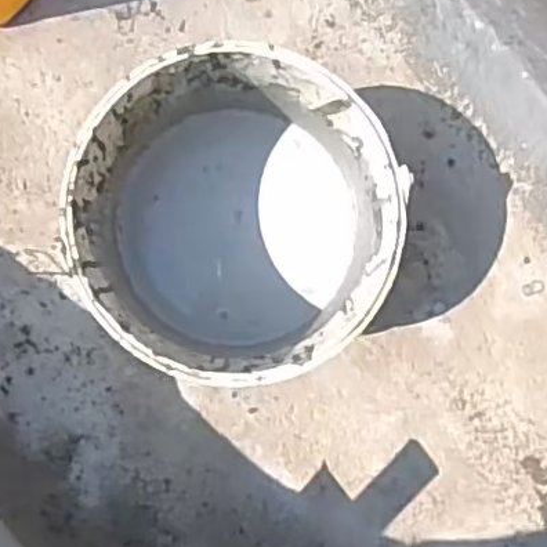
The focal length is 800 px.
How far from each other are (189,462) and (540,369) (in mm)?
278

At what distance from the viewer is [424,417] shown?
2.026ft

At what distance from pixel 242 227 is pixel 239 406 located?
0.454ft

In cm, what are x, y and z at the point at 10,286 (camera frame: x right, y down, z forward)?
(-19.9, 1.0, 60.4)

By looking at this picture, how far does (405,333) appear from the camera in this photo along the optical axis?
24.28 inches

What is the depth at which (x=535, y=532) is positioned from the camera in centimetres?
62.1

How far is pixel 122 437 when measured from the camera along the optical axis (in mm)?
609

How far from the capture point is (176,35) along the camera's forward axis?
0.605 meters

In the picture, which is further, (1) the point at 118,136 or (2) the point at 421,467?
(2) the point at 421,467

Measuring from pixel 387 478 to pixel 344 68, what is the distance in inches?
12.39

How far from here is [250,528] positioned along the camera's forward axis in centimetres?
61.3

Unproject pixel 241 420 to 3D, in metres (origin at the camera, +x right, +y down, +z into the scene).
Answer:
(-0.025, 0.112, 0.612)

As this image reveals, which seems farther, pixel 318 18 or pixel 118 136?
pixel 318 18

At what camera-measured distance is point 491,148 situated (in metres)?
0.613

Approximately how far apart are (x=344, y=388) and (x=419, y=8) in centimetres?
29.5

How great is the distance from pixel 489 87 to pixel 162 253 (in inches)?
10.99

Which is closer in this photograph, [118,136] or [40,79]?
[118,136]

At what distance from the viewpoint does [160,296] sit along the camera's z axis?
571mm

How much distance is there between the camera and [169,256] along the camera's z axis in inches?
22.65

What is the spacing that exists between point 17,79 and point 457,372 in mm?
402

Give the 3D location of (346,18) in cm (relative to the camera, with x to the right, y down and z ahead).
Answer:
(5.5, -19.3, 60.7)
